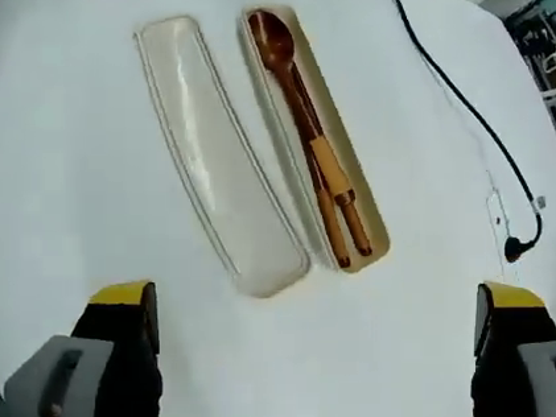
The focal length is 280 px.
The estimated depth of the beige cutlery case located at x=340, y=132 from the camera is two hundred eleven millimetres.
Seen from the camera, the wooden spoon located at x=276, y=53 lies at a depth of two hundred eight millimetres.
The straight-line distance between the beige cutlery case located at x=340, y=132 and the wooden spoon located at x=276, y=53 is eighty-seven millimetres.
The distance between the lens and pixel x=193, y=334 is one hundred sixty-nine millimetres.
